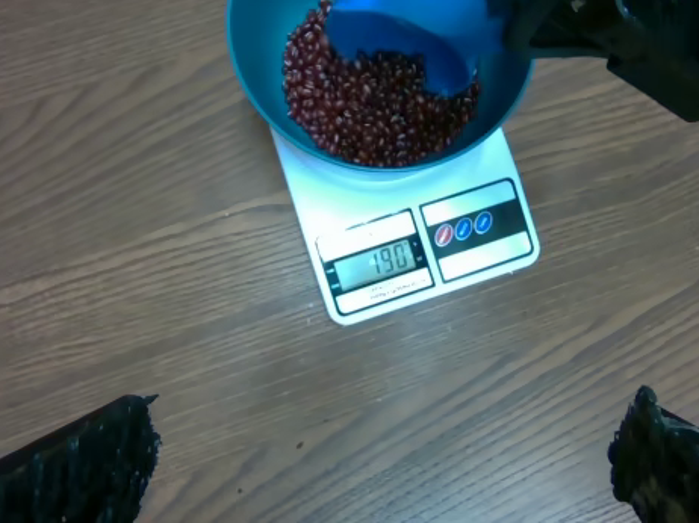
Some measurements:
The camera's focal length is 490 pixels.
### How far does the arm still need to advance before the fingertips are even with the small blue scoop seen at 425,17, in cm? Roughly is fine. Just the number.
19

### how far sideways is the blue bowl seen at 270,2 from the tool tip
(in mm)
74 left

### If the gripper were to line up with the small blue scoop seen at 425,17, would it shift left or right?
right

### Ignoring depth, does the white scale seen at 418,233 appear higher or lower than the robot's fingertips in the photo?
higher

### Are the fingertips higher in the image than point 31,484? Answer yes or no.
yes

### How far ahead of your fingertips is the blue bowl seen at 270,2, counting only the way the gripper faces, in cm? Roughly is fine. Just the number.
26

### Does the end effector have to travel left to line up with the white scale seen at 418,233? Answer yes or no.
no

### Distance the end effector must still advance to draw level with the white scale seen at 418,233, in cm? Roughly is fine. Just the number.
24

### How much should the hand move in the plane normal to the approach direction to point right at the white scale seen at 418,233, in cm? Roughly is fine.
2 right, then 6 down

